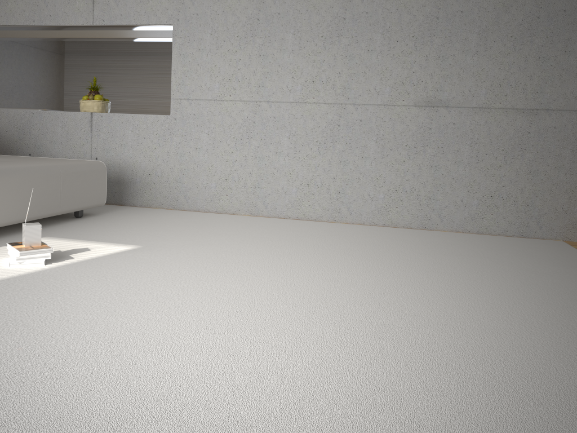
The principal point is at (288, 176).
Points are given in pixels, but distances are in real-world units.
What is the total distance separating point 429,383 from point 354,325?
1.79 feet

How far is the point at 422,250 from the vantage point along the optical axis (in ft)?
12.7

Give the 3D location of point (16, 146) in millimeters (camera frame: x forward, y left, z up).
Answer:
(5763, 3152, 351)

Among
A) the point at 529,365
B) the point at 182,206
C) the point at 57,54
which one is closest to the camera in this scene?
the point at 529,365

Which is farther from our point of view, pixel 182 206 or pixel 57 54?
pixel 57 54

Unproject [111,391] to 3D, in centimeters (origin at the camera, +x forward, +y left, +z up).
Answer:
(156, 55, -67)

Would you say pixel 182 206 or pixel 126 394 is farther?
pixel 182 206

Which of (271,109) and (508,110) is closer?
(508,110)

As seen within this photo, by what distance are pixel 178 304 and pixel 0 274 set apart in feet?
3.65

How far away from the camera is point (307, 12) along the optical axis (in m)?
4.94

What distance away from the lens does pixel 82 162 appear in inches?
179

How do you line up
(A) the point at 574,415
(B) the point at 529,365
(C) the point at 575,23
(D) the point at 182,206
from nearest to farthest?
(A) the point at 574,415, (B) the point at 529,365, (C) the point at 575,23, (D) the point at 182,206

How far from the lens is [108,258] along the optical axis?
319 cm

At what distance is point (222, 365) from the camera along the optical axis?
1768mm

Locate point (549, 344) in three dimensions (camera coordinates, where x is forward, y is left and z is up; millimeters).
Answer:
(2094, -1096, -707)

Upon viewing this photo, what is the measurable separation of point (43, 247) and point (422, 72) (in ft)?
11.7

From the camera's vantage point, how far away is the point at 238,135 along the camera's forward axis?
5175 millimetres

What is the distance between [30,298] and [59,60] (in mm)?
8822

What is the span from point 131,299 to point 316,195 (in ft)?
9.33

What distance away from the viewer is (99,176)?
4.71m

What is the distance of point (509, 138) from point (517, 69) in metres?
0.63

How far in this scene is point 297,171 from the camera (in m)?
5.06

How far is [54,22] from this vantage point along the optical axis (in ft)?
18.2
